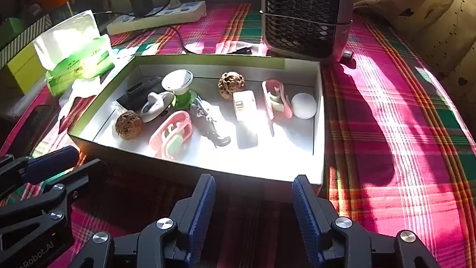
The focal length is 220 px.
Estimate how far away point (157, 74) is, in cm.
28.1
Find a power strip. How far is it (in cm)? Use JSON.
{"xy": [189, 12], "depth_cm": 40.8}
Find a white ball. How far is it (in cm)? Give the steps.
Position in the image: (304, 105)
Endpoints: (304, 93), (304, 119)
Span in pixels = 119 - 93 = 26 px
Actual span ≈ 2.5 cm
Distance from the camera = focal length * actual span / span in pixels = 220 * 2.5 / 26 = 21.2 cm
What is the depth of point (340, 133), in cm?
20.4
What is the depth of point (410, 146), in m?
0.187
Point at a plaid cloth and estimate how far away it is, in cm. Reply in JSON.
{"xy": [403, 163], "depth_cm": 17.5}
